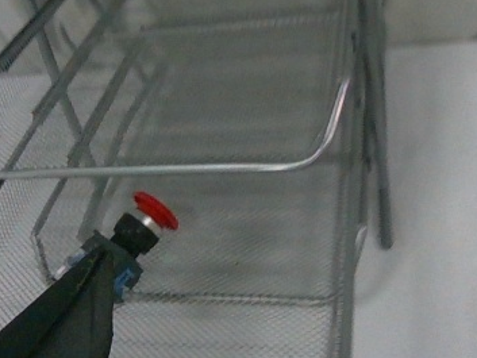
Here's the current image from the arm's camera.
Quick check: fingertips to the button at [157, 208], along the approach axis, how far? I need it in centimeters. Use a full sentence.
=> The button at [157, 208] lies ahead of the gripper tips, along the gripper axis, by 20.0 cm.
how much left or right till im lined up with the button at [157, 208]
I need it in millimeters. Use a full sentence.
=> Lining my fingers up with the button at [157, 208] takes a sideways move of 81 mm left.
